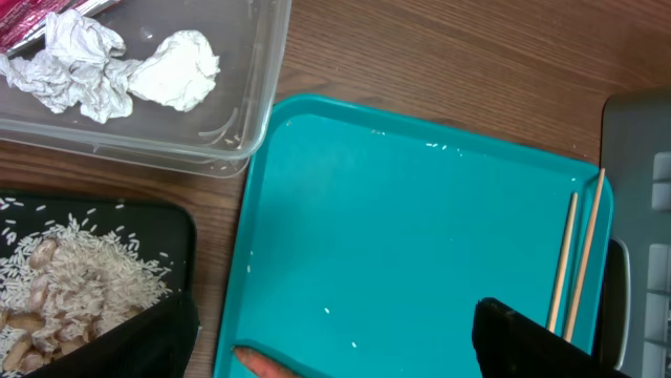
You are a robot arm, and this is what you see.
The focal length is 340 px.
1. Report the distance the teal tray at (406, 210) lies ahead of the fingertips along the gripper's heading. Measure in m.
0.223 m
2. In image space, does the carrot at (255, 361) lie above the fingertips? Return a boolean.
false
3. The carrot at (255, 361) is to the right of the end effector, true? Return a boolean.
false
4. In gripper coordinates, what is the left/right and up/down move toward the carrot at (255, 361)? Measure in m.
left 0.070 m, then down 0.187 m
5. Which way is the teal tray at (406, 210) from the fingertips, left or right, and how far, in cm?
right 6.8 cm
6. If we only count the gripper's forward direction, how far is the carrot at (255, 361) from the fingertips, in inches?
4.9 in
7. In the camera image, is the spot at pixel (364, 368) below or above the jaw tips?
below
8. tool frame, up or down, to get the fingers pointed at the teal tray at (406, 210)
down
